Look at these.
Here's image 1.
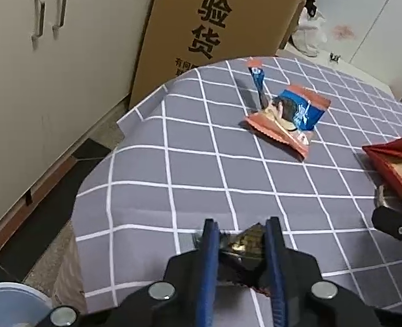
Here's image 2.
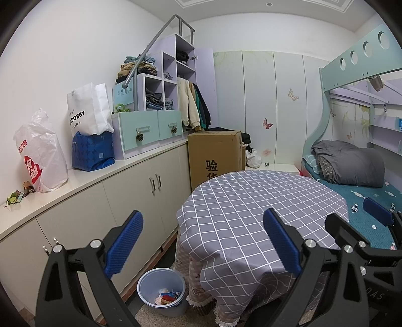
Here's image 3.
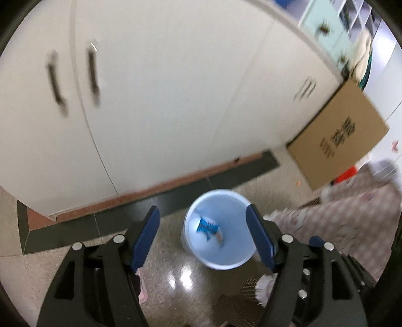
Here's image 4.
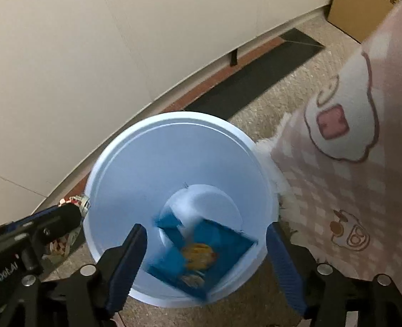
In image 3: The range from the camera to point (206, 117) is 45 cm.
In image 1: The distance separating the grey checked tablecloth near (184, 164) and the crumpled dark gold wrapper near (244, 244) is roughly 11 cm.
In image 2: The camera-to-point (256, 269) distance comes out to 24 cm.
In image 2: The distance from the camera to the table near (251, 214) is 41 cm.
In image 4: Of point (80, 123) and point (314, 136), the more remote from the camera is point (80, 123).
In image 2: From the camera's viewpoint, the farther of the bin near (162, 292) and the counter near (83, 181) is the bin.
